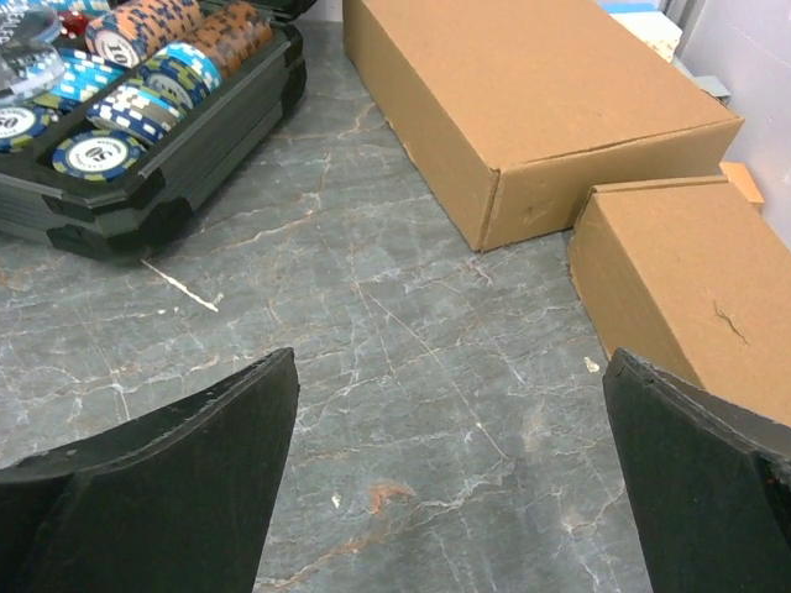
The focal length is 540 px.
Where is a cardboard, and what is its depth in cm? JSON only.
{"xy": [537, 105], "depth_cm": 32.0}
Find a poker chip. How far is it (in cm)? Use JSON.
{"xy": [97, 155], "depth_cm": 27.0}
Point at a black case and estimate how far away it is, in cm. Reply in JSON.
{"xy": [110, 221], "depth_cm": 25.3}
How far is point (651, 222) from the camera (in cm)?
28.0
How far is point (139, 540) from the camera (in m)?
0.07
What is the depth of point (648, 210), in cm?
28.6
